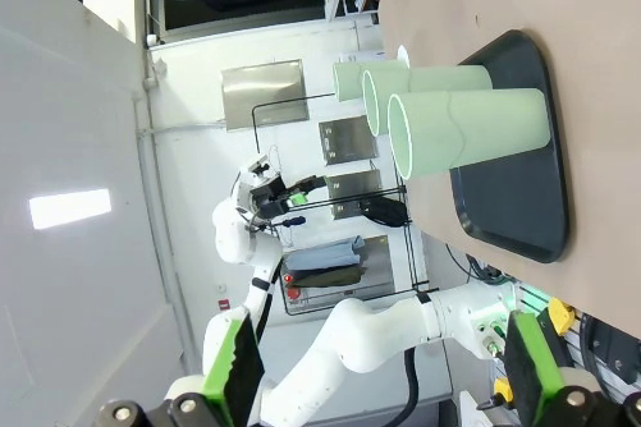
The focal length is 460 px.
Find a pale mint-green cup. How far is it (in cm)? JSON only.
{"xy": [442, 129], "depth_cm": 42.1}
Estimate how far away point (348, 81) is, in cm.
93.6
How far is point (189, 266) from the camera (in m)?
4.237
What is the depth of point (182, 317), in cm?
413.1
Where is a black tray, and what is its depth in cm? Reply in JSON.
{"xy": [511, 197], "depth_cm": 58.3}
